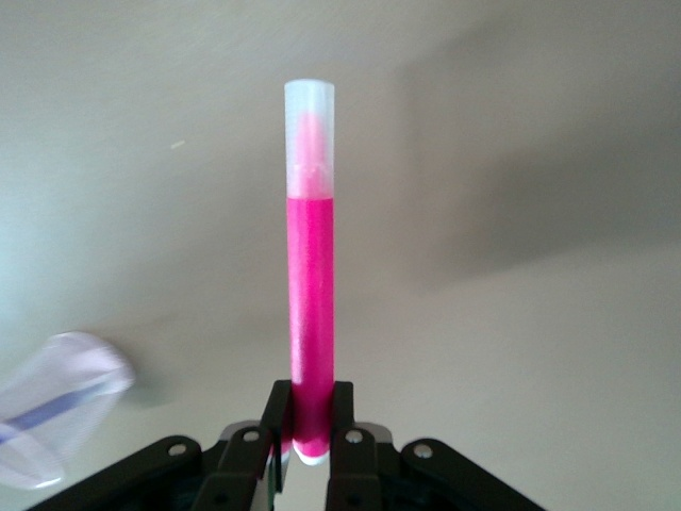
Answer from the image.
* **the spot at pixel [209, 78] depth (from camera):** 22.7 cm
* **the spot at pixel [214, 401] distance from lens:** 39.3 cm
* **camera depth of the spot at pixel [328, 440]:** 14.5 cm
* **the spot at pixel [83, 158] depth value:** 27.5 cm
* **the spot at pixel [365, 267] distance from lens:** 27.3 cm
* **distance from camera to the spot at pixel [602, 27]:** 17.7 cm
